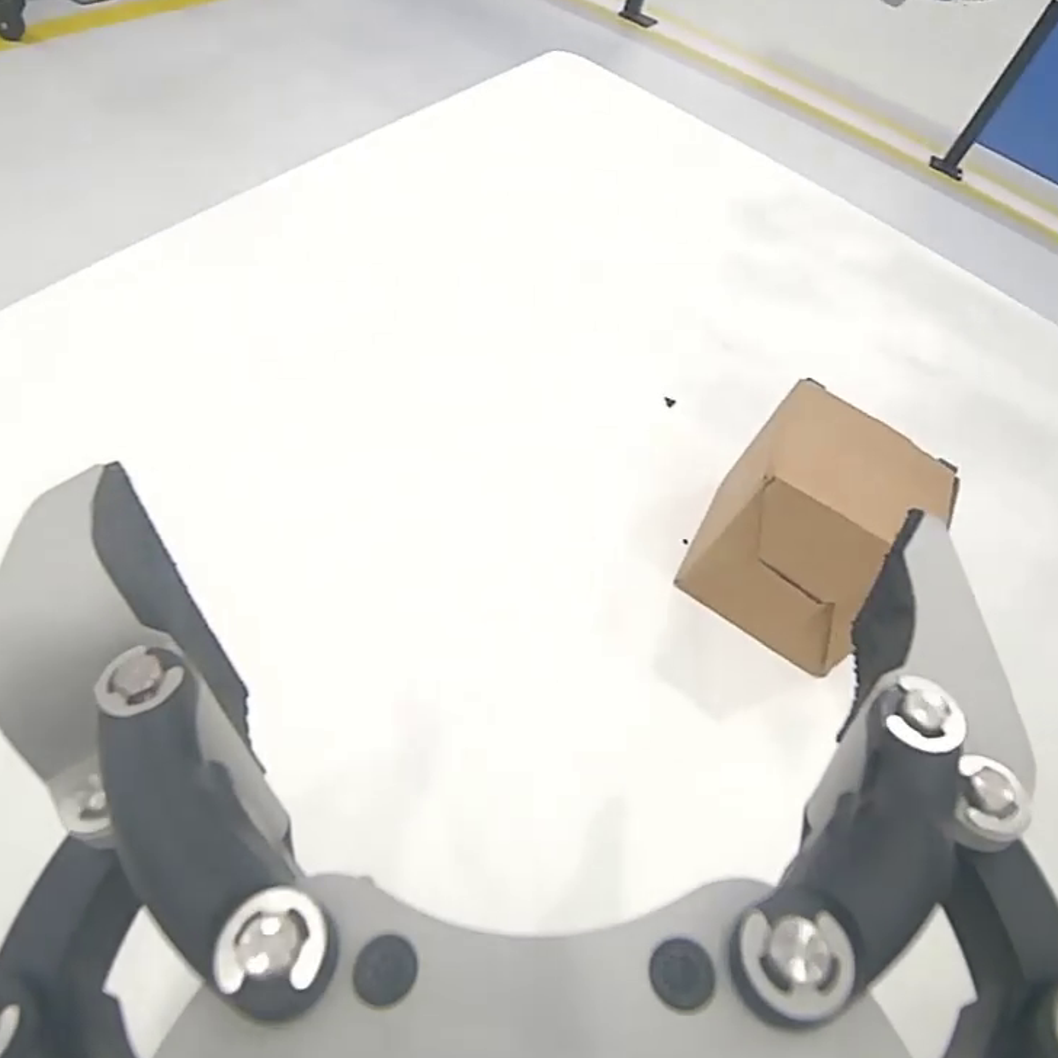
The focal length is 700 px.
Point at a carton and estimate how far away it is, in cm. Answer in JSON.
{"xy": [813, 515], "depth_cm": 26.8}
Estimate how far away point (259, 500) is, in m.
0.285
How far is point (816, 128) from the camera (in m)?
2.569
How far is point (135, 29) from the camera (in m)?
1.743
